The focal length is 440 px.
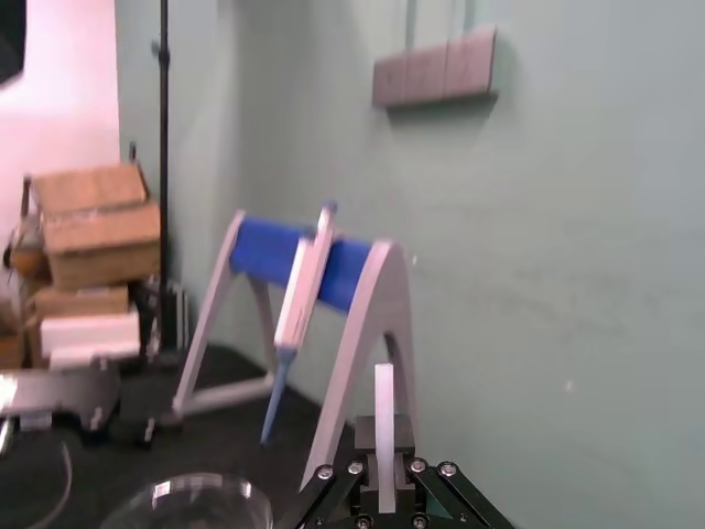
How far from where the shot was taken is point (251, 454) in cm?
51.2

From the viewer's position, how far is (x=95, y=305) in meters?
1.582

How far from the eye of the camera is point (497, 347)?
0.723 meters

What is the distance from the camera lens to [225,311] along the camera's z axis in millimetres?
1541

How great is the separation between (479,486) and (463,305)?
325mm

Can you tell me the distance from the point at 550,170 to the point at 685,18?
223 millimetres

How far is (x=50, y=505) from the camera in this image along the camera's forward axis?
0.409 m

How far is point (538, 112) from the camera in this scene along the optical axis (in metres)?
0.647

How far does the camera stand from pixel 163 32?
1.020m

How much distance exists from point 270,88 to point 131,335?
3.433 feet

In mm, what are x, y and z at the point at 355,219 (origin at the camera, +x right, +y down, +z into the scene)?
(-4, -114, 961)

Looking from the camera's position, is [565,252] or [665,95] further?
[565,252]

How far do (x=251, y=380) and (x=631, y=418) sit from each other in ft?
1.836

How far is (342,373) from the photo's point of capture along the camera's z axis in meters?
0.383

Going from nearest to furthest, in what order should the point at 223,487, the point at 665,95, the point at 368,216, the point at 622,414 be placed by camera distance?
the point at 223,487, the point at 665,95, the point at 622,414, the point at 368,216

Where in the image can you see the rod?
[382,424]

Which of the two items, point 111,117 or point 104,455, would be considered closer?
point 104,455

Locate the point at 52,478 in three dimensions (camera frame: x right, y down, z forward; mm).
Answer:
(-315, 214, 444)
